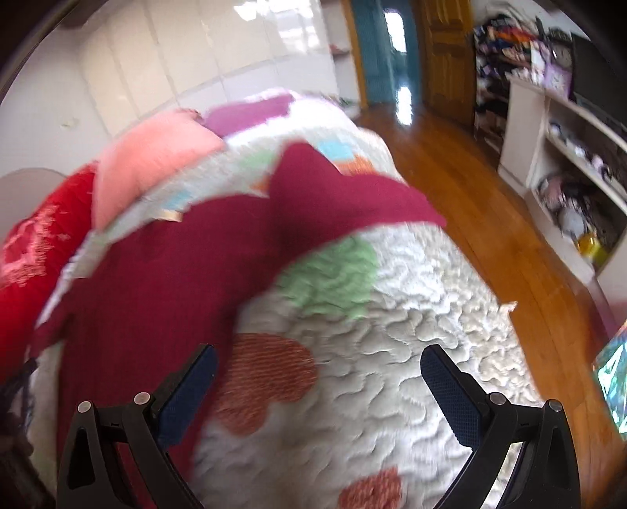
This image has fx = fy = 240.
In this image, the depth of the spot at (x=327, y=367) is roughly 16.9 centimetres.
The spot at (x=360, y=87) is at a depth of 191.6 centimetres.
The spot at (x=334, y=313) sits 19.6 centimetres from the camera.
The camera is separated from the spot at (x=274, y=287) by 22.4 centimetres.
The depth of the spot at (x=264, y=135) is 51.4 centimetres.
